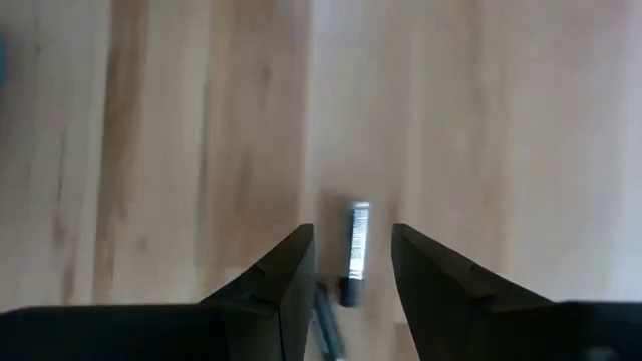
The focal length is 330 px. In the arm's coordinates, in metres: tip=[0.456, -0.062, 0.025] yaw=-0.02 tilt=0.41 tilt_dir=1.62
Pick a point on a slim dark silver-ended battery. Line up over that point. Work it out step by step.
Slim dark silver-ended battery: at (353, 250)
Where the gripper would land: (353, 229)
Offset right in the picture: about 0.000 m
Offset up in the picture: about -0.008 m
Picture right, in the arm's axes = (cos(yaw), sin(yaw)) = (cos(-0.02), sin(-0.02)) = (1.000, -0.020)
Picture up, in the arm's axes = (-sin(yaw), cos(yaw)) = (0.020, 1.000)
Move = offset right * picture right + offset up * picture up = 0.000 * (1.000, -0.020) + (-0.008) * (0.020, 1.000) = (0.000, -0.008) m
New position = tip + move = (0.456, -0.062) + (0.000, -0.008) = (0.456, -0.070) m
Distance to move = sqrt(0.000^2 + (-0.008)^2) = 0.008 m
Lined up already (within 0.02 m)? 0.008 < 0.02, so yes
